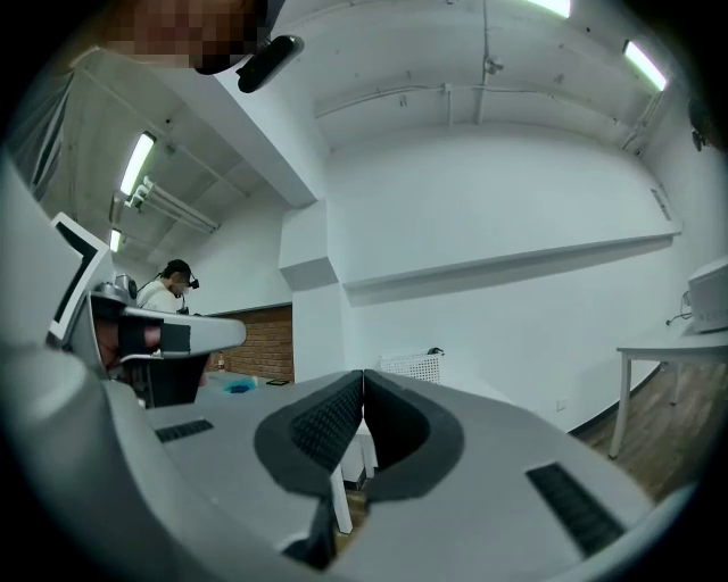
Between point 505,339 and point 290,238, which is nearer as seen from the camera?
point 505,339

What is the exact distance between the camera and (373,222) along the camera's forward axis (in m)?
1.214

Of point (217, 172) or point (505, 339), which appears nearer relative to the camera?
point (505, 339)

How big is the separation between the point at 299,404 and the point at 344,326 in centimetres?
103.5

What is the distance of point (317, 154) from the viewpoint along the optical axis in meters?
1.301

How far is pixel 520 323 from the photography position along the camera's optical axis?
89.6 cm

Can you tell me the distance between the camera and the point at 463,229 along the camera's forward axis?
1005 millimetres

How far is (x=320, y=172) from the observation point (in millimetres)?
1302

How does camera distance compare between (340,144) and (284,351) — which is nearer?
(284,351)

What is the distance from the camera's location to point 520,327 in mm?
889

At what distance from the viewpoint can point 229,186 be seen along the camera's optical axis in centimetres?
177.1

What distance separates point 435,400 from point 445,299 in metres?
1.156

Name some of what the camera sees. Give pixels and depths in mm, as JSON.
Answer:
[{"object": "basket", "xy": [411, 367], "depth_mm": 818}]

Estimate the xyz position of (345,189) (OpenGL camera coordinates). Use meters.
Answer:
(-0.145, 0.871, -1.389)

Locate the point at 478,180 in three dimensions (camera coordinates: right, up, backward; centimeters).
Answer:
(90.1, 83.7, -105.4)

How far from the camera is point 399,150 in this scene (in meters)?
1.344

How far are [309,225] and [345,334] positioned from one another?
0.792m

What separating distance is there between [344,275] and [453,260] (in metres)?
0.714
